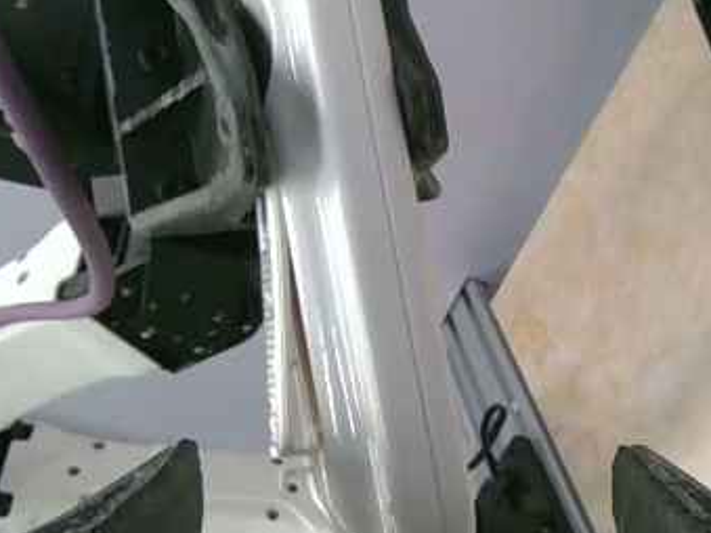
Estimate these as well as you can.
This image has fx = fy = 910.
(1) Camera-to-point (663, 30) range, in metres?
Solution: 0.659 meters
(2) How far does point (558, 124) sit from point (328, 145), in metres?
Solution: 0.653 meters
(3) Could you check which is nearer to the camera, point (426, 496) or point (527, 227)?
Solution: point (426, 496)
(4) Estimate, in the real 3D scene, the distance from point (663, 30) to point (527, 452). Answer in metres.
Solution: 0.322 meters
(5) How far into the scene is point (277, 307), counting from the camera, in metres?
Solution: 0.156 meters
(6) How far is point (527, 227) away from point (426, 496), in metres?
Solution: 0.695 meters
